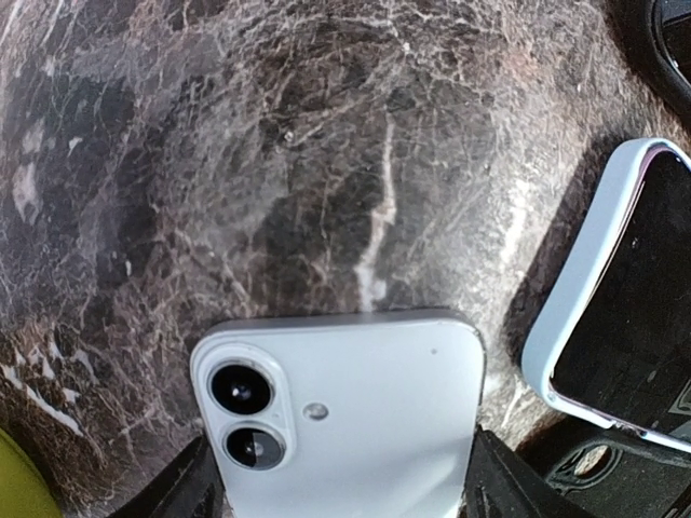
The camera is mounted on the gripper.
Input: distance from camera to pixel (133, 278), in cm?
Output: approx. 8 cm
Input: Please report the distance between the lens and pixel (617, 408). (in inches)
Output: approx. 3 in
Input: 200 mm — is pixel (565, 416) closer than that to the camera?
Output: yes
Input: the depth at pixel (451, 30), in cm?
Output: approx. 7 cm
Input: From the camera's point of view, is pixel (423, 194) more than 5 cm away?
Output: yes
